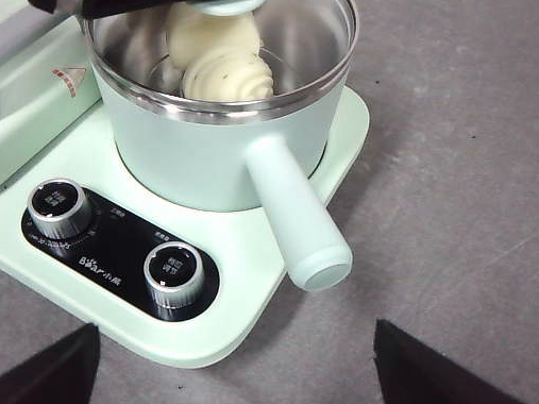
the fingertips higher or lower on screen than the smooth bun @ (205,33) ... lower
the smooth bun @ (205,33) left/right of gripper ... left
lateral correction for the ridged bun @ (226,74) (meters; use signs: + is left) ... +0.007
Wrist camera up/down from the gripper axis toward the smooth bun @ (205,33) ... up
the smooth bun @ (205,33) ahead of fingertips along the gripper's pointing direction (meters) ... 0.231
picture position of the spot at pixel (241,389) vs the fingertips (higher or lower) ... lower
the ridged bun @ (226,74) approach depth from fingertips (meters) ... 0.199
